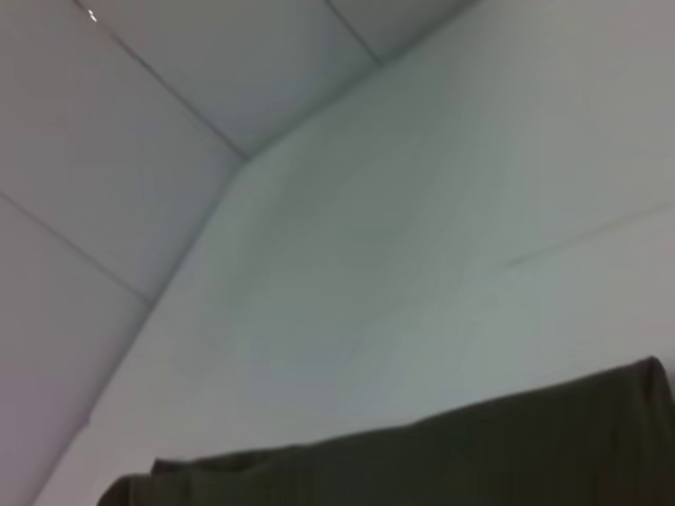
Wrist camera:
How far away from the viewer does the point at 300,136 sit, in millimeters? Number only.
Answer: 1102
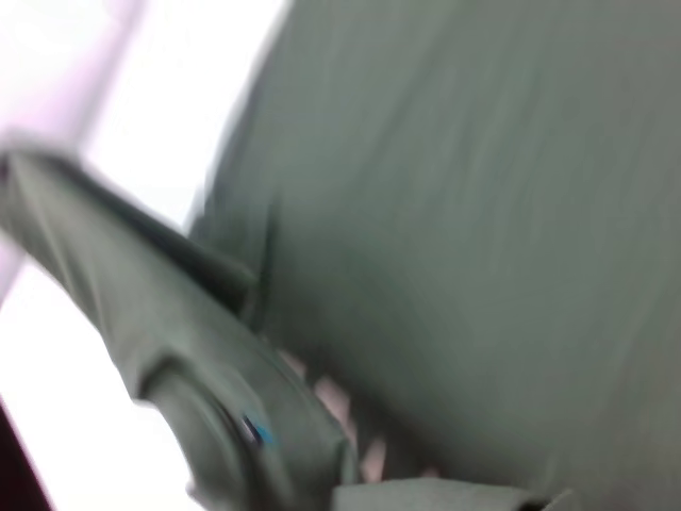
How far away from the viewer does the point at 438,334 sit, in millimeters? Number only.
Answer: 350
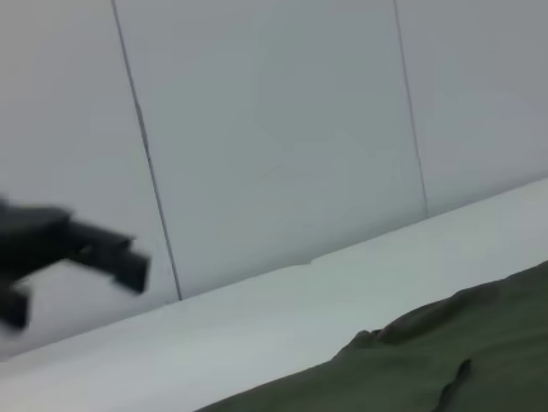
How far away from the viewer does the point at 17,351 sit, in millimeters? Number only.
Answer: 823
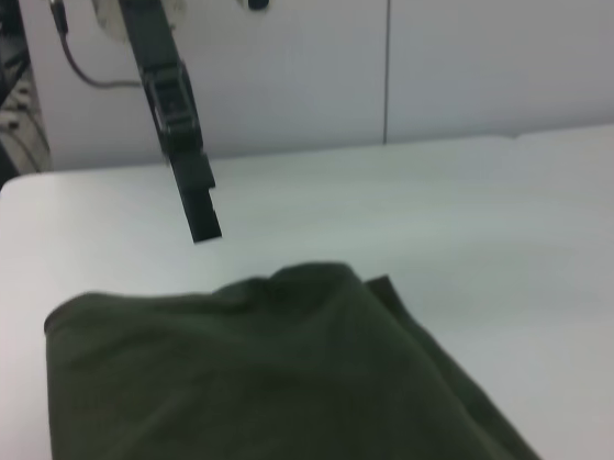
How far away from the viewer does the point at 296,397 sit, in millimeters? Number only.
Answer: 375
